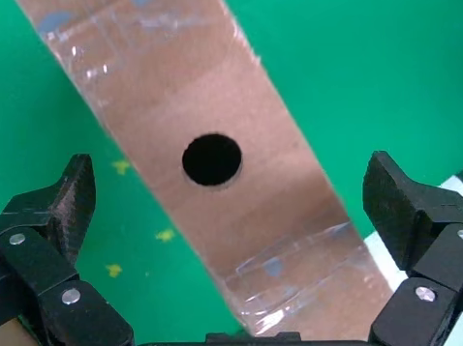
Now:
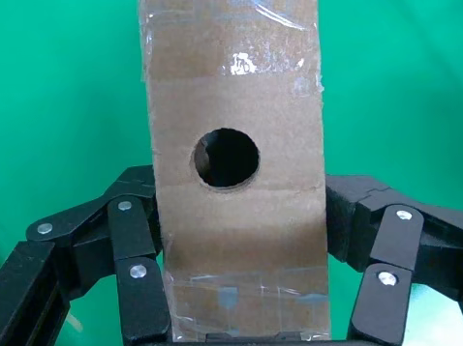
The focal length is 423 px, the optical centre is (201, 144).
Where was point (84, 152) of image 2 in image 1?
out of view
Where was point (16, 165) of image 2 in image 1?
out of view
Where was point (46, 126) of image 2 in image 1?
out of view
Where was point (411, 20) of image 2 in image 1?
out of view
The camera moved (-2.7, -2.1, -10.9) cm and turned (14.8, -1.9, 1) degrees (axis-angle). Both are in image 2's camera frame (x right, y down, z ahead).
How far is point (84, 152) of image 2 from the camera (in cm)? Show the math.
Same point in image 1: out of view, so can't triangulate
Estimated depth ~ 46.4 cm
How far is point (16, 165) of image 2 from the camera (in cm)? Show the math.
Same point in image 1: out of view, so can't triangulate
Estimated depth ~ 45.1 cm
